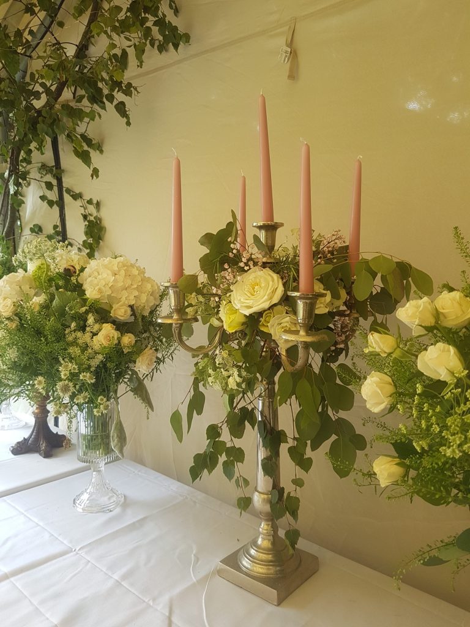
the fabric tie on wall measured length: 12 cm
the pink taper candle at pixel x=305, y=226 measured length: 21 cm
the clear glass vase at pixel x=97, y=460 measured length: 23 cm
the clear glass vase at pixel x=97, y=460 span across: 8 cm
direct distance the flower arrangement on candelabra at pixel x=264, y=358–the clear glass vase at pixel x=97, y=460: 54 cm
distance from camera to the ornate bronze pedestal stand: 175 cm
